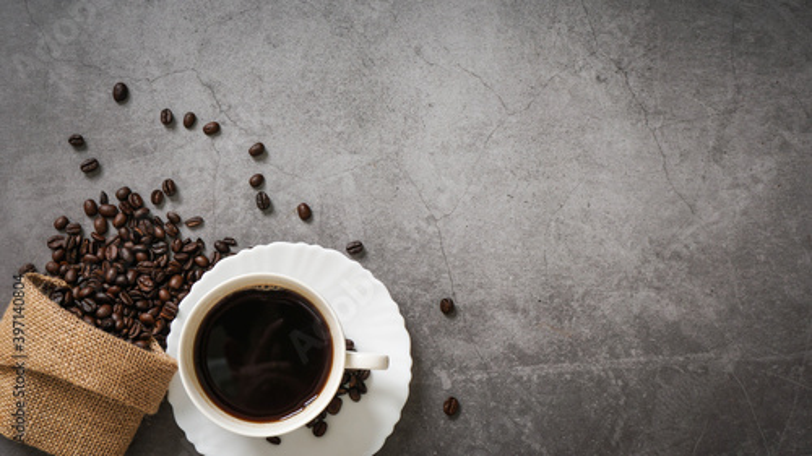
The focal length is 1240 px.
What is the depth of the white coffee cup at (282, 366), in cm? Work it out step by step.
Edge pixels: (194, 404), (332, 308)
Physical span ≈ 10.3 cm
Span in pixels = √((332 − 194)² + (404 − 308)²) = 168 px
Depth = focal length × physical span ÷ span in pixels = 1240 × 10.3 ÷ 168 = 76.0 cm
